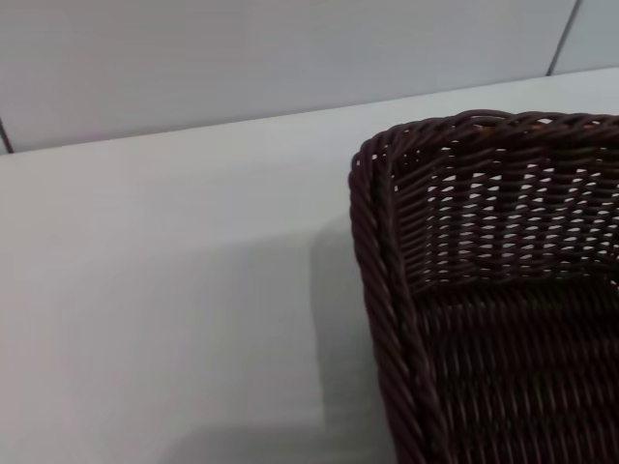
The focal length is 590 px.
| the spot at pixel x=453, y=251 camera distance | 40.8 centimeters |
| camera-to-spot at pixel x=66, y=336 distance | 40.3 centimeters |
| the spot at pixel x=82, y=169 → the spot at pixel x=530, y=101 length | 41.5 centimeters |
